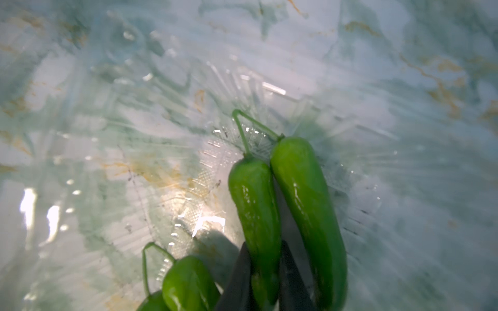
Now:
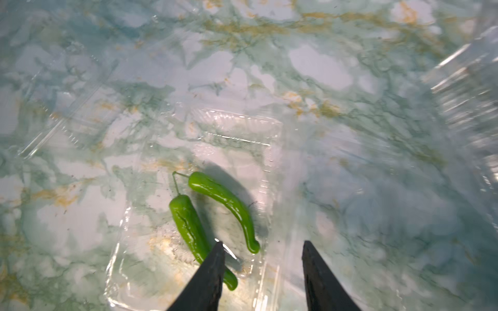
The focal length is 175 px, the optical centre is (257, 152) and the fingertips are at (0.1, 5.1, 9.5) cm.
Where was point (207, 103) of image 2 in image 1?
[240, 52]
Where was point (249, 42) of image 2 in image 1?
out of view
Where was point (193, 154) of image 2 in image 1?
[200, 162]
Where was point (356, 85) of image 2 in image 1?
out of view
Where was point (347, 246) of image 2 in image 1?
out of view
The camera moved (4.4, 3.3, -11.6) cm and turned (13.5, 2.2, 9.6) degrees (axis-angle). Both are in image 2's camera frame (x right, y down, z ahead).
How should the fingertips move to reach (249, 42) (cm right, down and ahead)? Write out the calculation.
Same point in image 1: out of view, so can't triangulate
Depth by eye ~ 23.8 cm
Right of the camera ~ -1.1 cm
Down from the camera ~ -14.0 cm
From the fingertips = (right, down, depth) - fingertips = (-1.1, -14.0, 23.8) - (0.1, 5.1, 9.5) = (-1.2, -19.1, 14.3) cm
If I closed now, would that point be between the fingertips? no
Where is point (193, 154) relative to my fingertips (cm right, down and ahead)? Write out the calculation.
Same point in image 1: (200, 162)
Lens distortion: small
With the camera's turn undone = (200, 162) rotated by (-13.5, -2.2, -9.6) degrees = (196, 216)
Disparity in y = 216 - 154 = 62 px
Pixels from centre = 216 - 152 = 64 px
Depth = (focal length * move down - pixels from centre * move ahead) / disparity = (175 * 3.3 - 64 * (-11.6)) / 62 = (577.5 - (-742.4)) / 62 = 1319.9 / 62 = 21.3 cm
Right of the camera = (x - centre x) * depth / focal length = (193 - 257) * 21.3 / 175 = -7.8 cm
Down from the camera = (y - centre y) * depth / focal length = (154 - 152) * 21.3 / 175 = 0.2 cm
From the fingertips = (right, down, depth) - fingertips = (-7.8, 0.2, 21.3) - (0.1, 5.1, 9.5) = (-7.9, -4.9, 11.8) cm
If I closed now, would that point be between the fingertips? no
